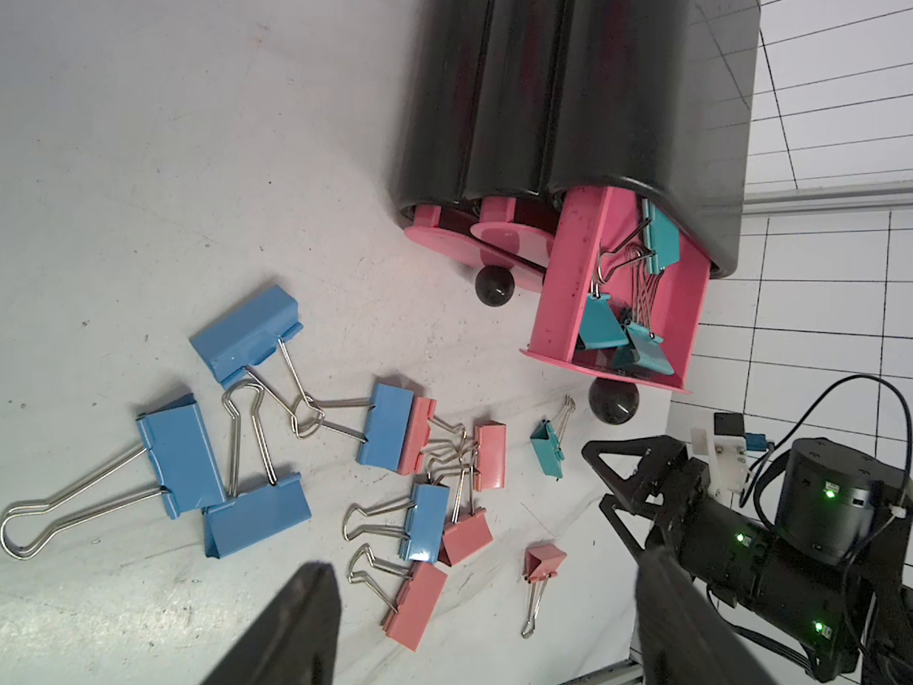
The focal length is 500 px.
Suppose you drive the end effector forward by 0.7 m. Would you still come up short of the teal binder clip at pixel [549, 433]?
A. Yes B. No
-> B. No
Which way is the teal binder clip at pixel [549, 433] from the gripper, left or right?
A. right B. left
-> A. right
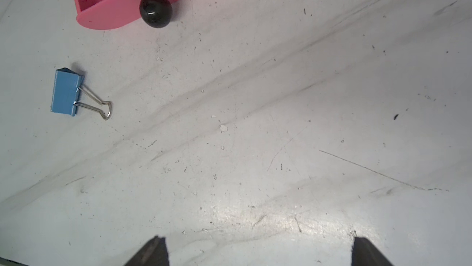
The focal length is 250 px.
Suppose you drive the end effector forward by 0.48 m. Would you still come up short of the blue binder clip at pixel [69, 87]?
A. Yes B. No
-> B. No
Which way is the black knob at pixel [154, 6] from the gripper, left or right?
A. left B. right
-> A. left
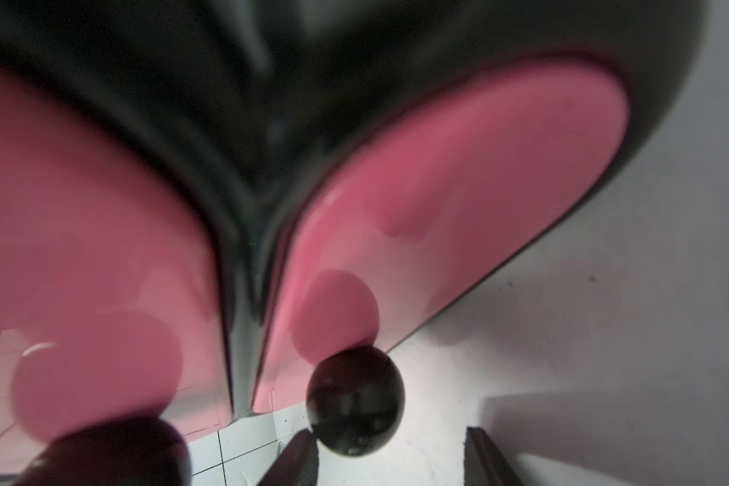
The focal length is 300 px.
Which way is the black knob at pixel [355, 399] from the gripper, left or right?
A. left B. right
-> A. left
